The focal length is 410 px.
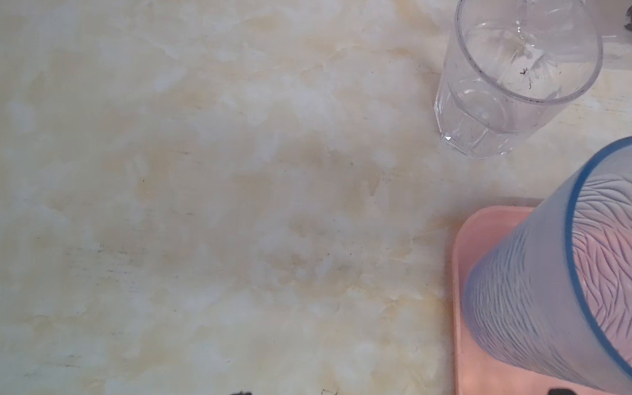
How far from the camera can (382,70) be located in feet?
0.972

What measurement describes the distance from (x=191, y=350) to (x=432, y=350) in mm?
137

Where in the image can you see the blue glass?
(627,280)

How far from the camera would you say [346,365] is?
237 mm

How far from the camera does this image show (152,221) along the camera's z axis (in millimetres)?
269

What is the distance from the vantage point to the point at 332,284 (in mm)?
251

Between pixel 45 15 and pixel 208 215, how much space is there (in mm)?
181

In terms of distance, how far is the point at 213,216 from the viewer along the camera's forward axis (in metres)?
0.269

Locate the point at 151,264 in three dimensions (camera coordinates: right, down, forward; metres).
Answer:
(-0.091, 0.036, 0.262)

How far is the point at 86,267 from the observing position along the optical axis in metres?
0.263

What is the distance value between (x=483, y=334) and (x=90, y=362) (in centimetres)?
21.1

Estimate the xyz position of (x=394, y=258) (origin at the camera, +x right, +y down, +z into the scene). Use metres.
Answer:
(0.052, 0.036, 0.254)

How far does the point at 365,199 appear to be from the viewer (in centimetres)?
26.6

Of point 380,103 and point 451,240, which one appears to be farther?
point 380,103

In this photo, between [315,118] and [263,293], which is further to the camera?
[315,118]

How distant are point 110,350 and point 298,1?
0.249m

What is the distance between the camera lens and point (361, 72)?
0.297 meters
